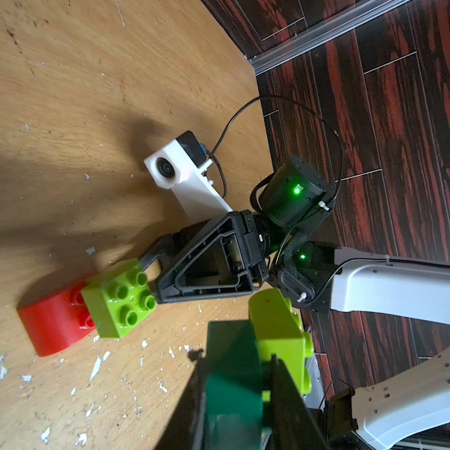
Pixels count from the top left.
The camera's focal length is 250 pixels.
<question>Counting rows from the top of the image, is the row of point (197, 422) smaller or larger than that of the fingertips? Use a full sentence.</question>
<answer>The row number is larger for point (197, 422).</answer>
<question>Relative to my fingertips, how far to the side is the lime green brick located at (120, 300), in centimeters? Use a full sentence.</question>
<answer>The left-right offset of the lime green brick located at (120, 300) with respect to the end effector is 6.8 centimeters left.</answer>
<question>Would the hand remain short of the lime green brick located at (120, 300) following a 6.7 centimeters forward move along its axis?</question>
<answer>no</answer>
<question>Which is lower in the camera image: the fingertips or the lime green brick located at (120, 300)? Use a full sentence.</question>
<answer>The fingertips are lower in the camera image.</answer>
